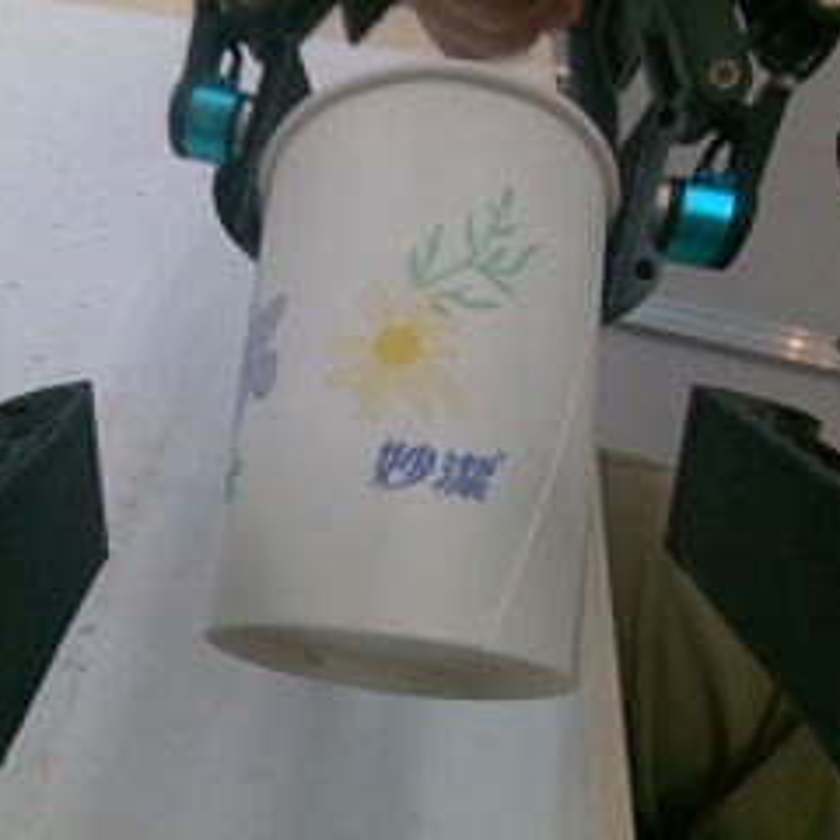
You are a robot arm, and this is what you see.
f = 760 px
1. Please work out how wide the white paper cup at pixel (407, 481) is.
0.052 metres.
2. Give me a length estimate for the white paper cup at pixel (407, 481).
0.088 metres.
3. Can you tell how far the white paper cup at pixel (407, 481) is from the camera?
0.100 metres.
